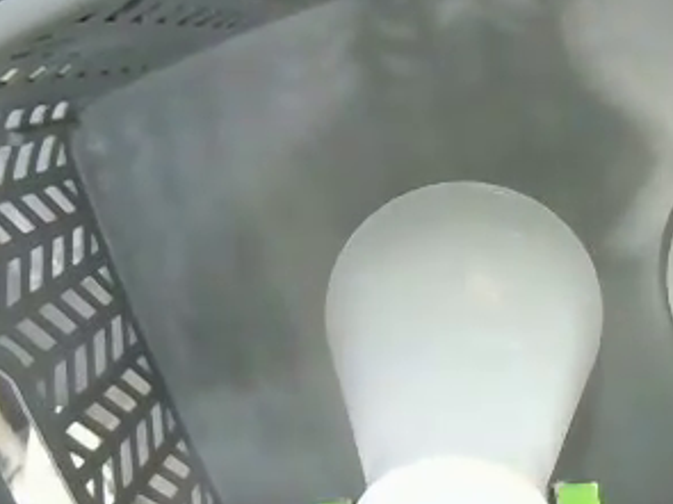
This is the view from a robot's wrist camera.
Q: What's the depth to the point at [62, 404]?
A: It's 0.23 meters away.
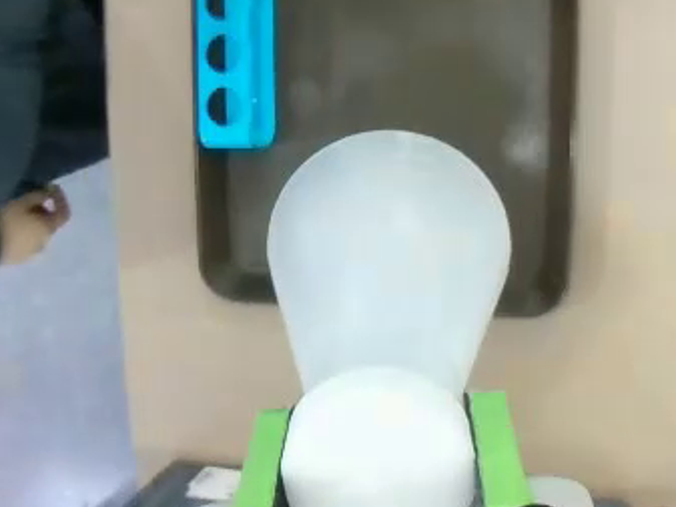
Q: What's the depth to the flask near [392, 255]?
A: It's 0.19 meters away.
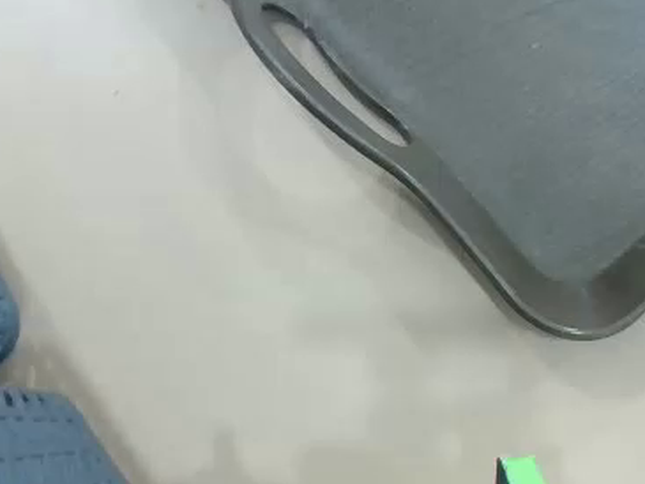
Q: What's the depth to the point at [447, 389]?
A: It's 0.24 meters away.
